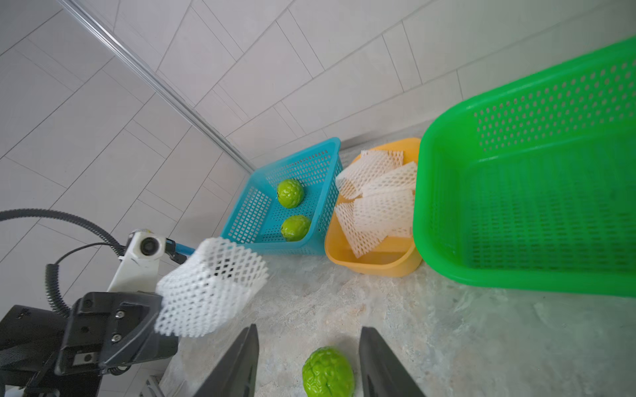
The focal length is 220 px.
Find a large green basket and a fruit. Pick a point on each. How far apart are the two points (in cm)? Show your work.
Large green basket: pixel (526, 191), depth: about 30.9 cm
Fruit: pixel (328, 373), depth: about 31.0 cm
Gap across the image: about 36.4 cm
Depth gap = 31.0 - 30.9 = 0.1 cm
Straight-line distance = sqrt(gap across the image^2 + depth gap^2) = sqrt(36.4^2 + 0.1^2) = 36.4 cm
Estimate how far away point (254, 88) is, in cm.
61.6
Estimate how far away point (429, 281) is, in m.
0.335
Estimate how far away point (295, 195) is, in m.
0.599
